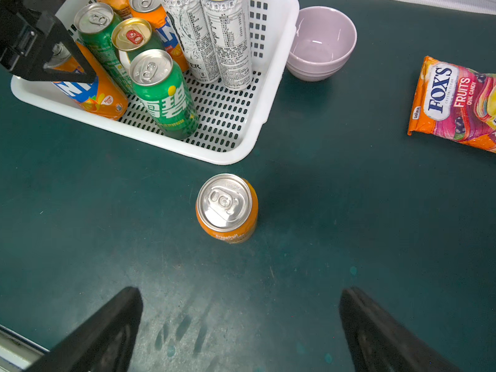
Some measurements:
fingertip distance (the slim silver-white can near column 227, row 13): 285 mm
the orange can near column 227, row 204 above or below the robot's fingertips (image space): Above
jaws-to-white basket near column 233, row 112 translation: Left: 7 mm / up: 25 mm / forward: 319 mm
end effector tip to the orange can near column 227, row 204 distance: 115 mm
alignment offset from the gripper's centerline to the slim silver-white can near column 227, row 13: Left: 13 mm / up: 145 mm
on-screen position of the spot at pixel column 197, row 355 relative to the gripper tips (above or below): Below
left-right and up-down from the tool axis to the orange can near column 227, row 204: Left: 10 mm / down: 23 mm
